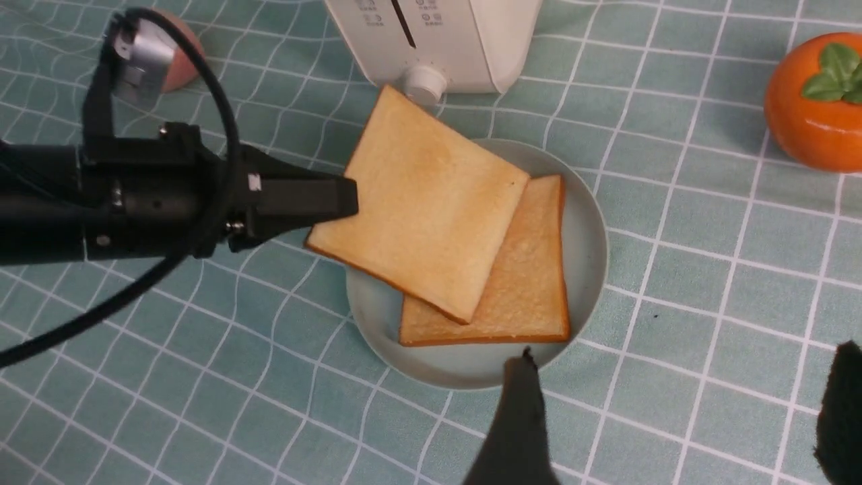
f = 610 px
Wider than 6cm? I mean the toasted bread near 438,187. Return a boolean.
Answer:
true
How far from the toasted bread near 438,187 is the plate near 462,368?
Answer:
That's roughly 12.7cm.
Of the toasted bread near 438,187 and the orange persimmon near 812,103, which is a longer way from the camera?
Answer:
I think the toasted bread.
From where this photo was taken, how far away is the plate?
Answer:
Depth: 41.6cm.
